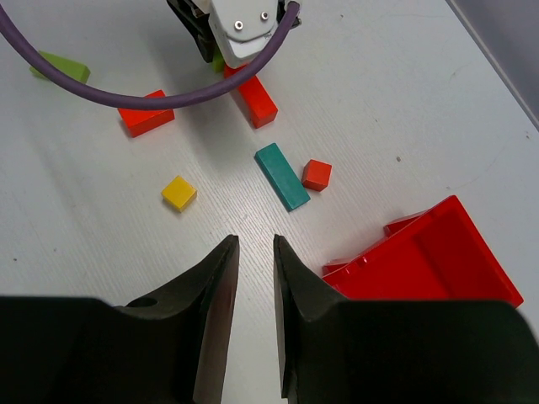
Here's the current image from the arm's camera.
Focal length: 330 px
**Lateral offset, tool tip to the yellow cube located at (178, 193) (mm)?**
Left: 84 mm

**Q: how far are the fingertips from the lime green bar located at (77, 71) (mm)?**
320 mm

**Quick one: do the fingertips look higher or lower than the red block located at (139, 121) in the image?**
Lower

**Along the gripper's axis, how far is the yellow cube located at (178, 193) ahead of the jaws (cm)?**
13 cm

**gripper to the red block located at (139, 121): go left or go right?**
Left

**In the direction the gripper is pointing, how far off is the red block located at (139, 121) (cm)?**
20 cm

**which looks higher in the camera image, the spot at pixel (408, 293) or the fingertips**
The fingertips

